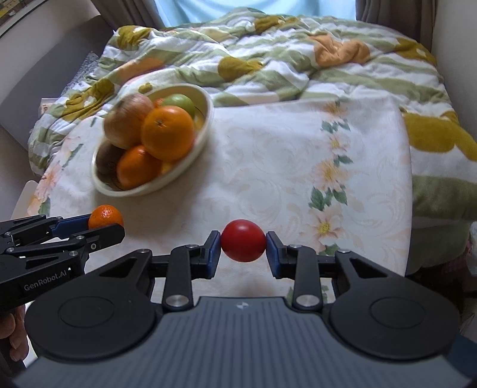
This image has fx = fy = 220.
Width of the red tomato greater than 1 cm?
yes
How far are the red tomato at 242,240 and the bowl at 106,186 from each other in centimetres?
20.9 cm
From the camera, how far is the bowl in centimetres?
24.4 cm
